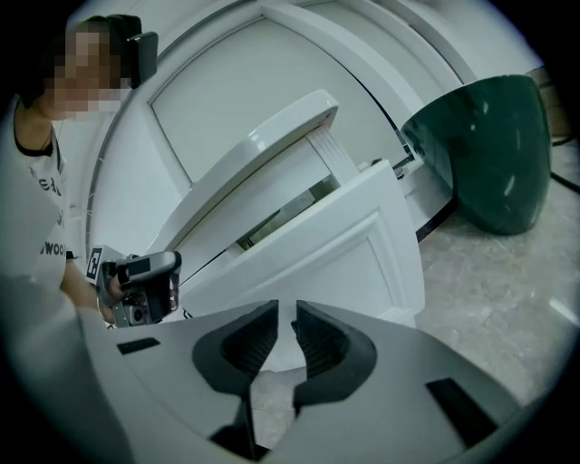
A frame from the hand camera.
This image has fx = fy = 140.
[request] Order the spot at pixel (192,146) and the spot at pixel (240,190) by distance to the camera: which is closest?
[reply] spot at pixel (240,190)
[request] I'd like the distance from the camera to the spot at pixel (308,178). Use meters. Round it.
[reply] 0.25
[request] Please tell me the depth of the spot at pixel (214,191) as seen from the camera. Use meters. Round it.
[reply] 0.23
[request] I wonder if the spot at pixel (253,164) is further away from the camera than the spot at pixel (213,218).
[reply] no
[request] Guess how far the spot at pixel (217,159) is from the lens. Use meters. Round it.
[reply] 0.85
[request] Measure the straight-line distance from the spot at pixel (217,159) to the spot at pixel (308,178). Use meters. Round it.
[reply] 0.93
